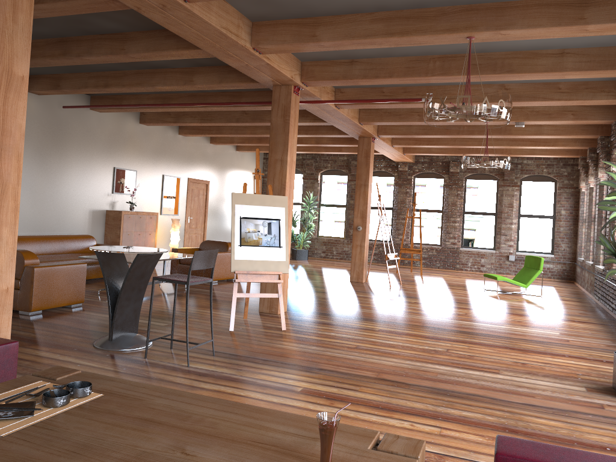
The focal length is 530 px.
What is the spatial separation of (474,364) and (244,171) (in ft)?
39.2

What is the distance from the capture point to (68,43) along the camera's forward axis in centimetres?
665

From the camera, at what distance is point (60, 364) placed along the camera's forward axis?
14.4ft

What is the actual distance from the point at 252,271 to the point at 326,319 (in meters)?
1.41

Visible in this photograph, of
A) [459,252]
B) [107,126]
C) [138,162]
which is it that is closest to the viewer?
[107,126]

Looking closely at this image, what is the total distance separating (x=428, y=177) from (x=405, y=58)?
946 cm

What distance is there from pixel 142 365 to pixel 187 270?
18.4 feet

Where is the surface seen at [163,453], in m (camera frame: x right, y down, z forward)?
(-0.46, 0.79, 1.71)

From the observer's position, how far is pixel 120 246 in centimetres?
531

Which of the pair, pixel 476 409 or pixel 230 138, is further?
pixel 230 138

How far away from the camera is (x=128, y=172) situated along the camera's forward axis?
11337mm

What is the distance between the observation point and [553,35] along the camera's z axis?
4881 millimetres

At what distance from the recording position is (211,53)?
5933 millimetres

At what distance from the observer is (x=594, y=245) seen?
11.2 m

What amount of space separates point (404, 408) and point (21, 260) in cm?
473

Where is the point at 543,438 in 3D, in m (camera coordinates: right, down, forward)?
(1.51, 1.50, 3.43)

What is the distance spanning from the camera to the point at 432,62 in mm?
6506

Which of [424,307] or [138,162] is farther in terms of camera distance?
[138,162]

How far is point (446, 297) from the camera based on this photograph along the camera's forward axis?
32.0ft

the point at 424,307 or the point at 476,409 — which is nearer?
the point at 476,409

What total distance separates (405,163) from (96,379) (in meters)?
13.9

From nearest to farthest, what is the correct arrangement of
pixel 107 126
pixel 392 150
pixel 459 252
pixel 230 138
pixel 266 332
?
pixel 266 332
pixel 107 126
pixel 392 150
pixel 230 138
pixel 459 252

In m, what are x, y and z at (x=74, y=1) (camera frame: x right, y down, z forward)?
(-2.09, -1.83, 4.75)
